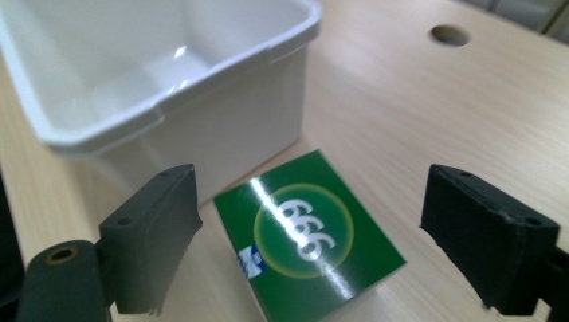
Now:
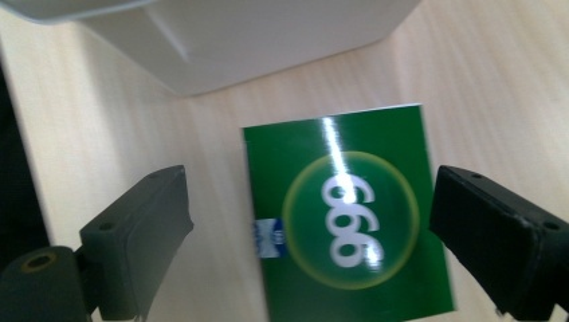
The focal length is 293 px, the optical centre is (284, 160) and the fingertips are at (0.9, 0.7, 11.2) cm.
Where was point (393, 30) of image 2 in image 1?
[301, 127]
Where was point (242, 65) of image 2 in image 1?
[206, 177]
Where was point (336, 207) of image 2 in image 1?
[290, 222]
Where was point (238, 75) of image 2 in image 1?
[205, 189]
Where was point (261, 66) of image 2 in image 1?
[220, 177]
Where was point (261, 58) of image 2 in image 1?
[218, 169]
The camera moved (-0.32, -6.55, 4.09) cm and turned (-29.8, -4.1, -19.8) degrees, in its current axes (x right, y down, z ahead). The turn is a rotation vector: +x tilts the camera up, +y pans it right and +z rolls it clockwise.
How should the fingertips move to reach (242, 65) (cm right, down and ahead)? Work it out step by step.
In image 1: (206, 177)
Lens distortion: small
Corrected for the turn = (206, 177) rotated by (29.8, 4.1, 19.8) degrees = (246, -11)
Parallax in y = -11 - 65 = -76 px
Pixels from centre = -11 - 160 = -171 px
Depth = (focal length · move down - pixels from centre · move ahead) / parallax = (293 · (-6.55) - (-171) · 4.09) / (-76) = (-1919.15 - (-699.39)) / (-76) = -1219.76 / (-76) = 16.0 cm
Right of the camera = (x - centre x) · depth / focal length = (242 - 284) · 16.0 / 293 = -2.3 cm
Down from the camera = (y - centre y) · depth / focal length = (65 - 160) · 16.0 / 293 = -5.2 cm
Offset = (right, down, depth) - fingertips = (-2.3, -5.2, 16.0) - (0.9, 0.7, 11.2) = (-3.2, -5.9, 4.8) cm
Would the fingertips close on that exact spot? no
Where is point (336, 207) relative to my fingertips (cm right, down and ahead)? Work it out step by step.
In image 1: (290, 222)
Lens distortion: small
Corrected for the turn = (290, 222) rotated by (29.8, 4.1, 19.8) degrees = (317, 71)
Parallax in y = 71 - 207 = -136 px
Pixels from centre = 71 - 160 = -89 px
Depth = (focal length · move down - pixels from centre · move ahead) / parallax = (293 · (-6.55) - (-89) · 4.09) / (-136) = (-1919.15 - (-364.01)) / (-136) = -1555.14 / (-136) = 11.4 cm
Right of the camera = (x - centre x) · depth / focal length = (336 - 284) · 11.4 / 293 = 2.0 cm
Down from the camera = (y - centre y) · depth / focal length = (207 - 160) · 11.4 / 293 = 1.8 cm
Offset = (right, down, depth) - fingertips = (2.0, 1.8, 11.4) - (0.9, 0.7, 11.2) = (1.1, 1.1, 0.2) cm
Would the fingertips close on that exact spot? maybe
